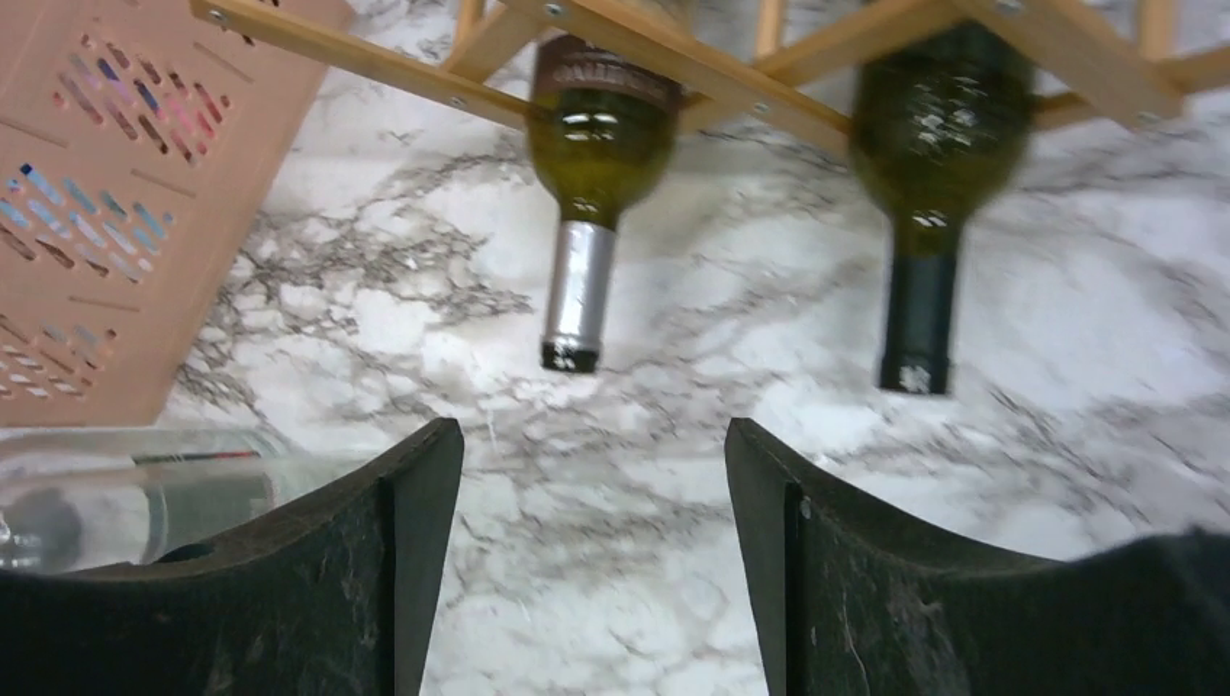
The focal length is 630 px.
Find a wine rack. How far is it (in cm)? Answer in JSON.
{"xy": [1129, 80], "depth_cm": 23.0}
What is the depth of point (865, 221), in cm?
35.0
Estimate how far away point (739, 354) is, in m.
0.357
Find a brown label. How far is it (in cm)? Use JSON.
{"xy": [578, 65], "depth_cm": 27.3}
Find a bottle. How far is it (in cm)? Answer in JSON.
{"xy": [946, 93], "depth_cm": 24.4}
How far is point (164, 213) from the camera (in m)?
0.379
